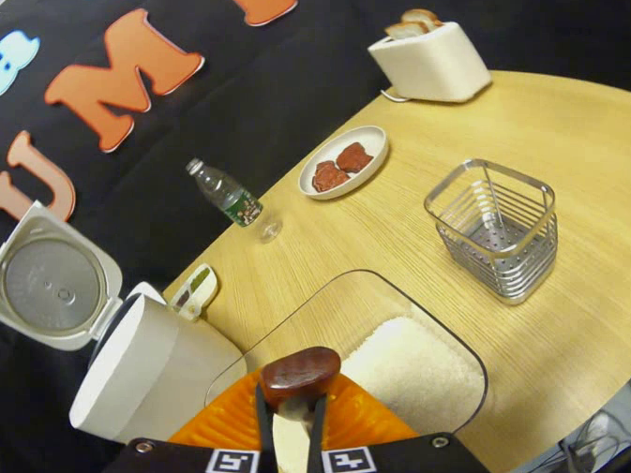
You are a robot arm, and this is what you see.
real distance point (365, 435) to point (173, 94) (cm)	79
point (326, 244) depth value (cm)	47
point (173, 94) depth beyond point (503, 266) (cm)	38
estimated depth of point (365, 435) (cm)	8
point (260, 254) z distance from camera (cm)	59
